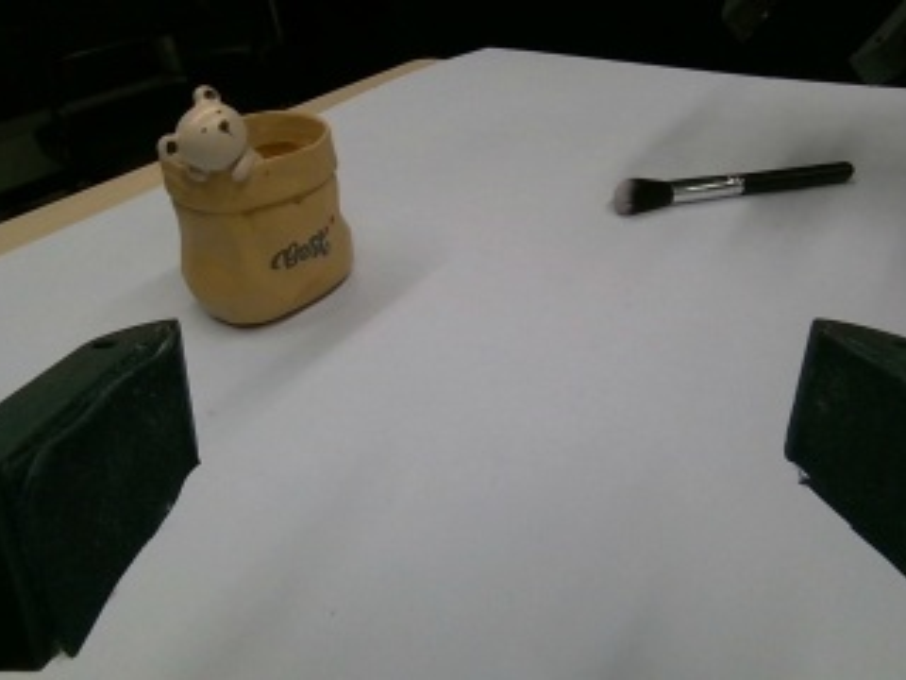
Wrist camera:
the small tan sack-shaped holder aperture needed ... 7.0 cm
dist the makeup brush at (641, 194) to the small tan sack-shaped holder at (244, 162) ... 22.4 cm
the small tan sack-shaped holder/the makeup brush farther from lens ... the makeup brush
